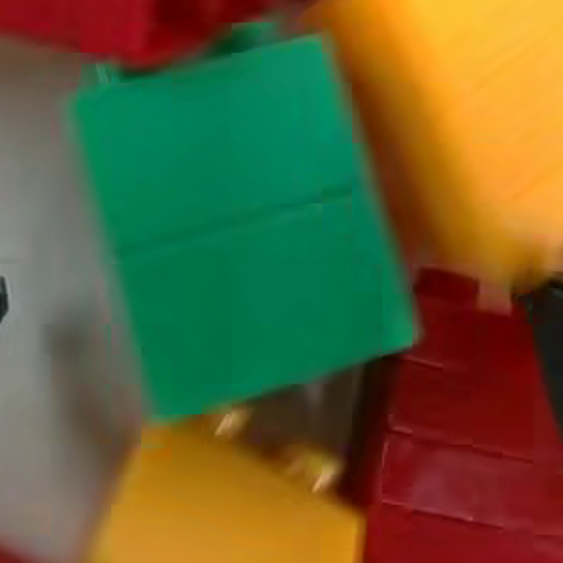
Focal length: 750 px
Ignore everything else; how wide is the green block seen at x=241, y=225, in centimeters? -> 3.3
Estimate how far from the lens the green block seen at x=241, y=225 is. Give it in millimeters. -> 91
